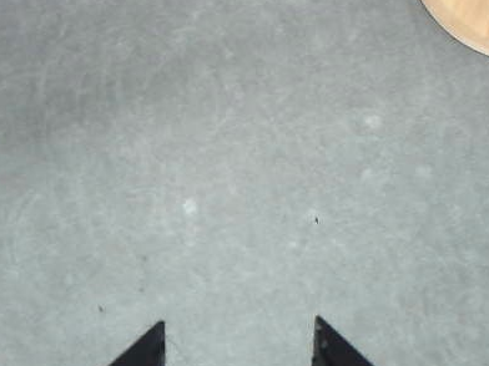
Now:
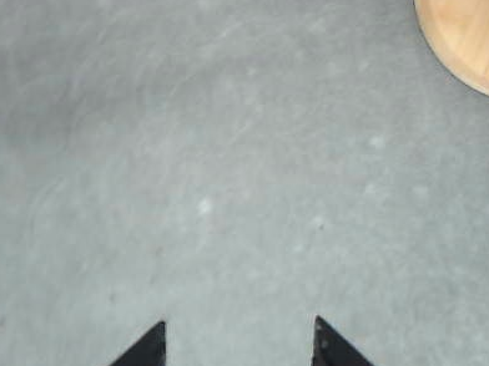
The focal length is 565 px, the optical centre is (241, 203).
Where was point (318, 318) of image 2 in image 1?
[318, 317]
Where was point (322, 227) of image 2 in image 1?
[317, 219]
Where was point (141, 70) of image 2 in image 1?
[109, 64]
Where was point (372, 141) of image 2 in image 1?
[367, 120]
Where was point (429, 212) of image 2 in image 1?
[435, 194]
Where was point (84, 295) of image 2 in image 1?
[71, 308]
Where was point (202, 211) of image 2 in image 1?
[187, 211]
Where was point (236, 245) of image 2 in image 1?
[226, 245]
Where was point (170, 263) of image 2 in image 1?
[158, 269]
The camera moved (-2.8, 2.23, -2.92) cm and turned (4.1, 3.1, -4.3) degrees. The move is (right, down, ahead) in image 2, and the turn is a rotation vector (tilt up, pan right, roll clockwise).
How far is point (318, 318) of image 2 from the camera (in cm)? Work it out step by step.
In image 1: (318, 317)
Lens distortion: small
With the camera's turn undone = (318, 317) rotated by (-4.1, -3.1, 4.3) degrees = (278, 363)
Disparity in y = 363 - 318 = 45 px
Pixels from centre = 363 - 203 = 160 px
Depth = (focal length · move down - pixels from centre · move ahead) / disparity = (565 · 2.23 - 160 · (-2.92)) / 45 = (1259.95 - (-467.2)) / 45 = 1727.15 / 45 = 38.4 cm
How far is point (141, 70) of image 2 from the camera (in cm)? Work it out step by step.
In image 1: (109, 64)
Lens distortion: small
With the camera's turn undone = (109, 64) rotated by (-4.1, -3.1, 4.3) degrees = (88, 94)
Disparity in x = 88 - 141 = -53 px
Pixels from centre = 88 - 241 = -153 px
Depth = (focal length · move right - pixels from centre · move ahead) / disparity = (565 · (-2.8) - (-153) · (-2.92)) / (-53) = (-1582 - 446.76) / (-53) = -2028.76 / (-53) = 38.3 cm
